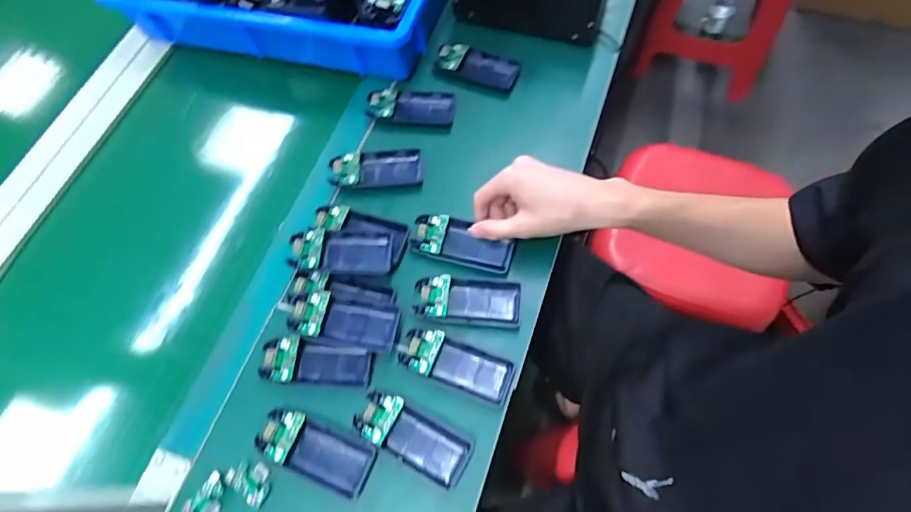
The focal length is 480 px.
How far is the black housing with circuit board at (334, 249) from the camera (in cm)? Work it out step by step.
Edge pixels: (291, 248), (392, 256)
Real span ≈ 10.1 cm
Span in the image = √((392 - 291)² + (256 - 248)²) = 101 px
Distance from the camera = focal length · real span / span in the image = 480 · 10.1 / 101 = 48.0 cm
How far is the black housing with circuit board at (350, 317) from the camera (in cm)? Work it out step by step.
Edge pixels: (286, 307), (398, 330)
Real span ≈ 10.7 cm
Span in the image = √((398 - 286)² + (330 - 307)²) = 114 px
Distance from the camera = focal length · real span / span in the image = 480 · 10.7 / 114 = 45.1 cm
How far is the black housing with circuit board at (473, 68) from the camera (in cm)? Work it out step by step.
Edge pixels: (438, 53), (517, 80)
Real span ≈ 9.9 cm
Span in the image = √((517 - 438)² + (80 - 53)²) = 83 px
Distance from the camera = focal length · real span / span in the image = 480 · 9.9 / 83 = 57.3 cm
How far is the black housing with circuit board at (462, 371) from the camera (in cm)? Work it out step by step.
Edge pixels: (401, 342), (510, 388)
Real span ≈ 10.8 cm
Span in the image = √((510 - 401)² + (388 - 342)²) = 118 px
Distance from the camera = focal length · real span / span in the image = 480 · 10.8 / 118 = 43.9 cm
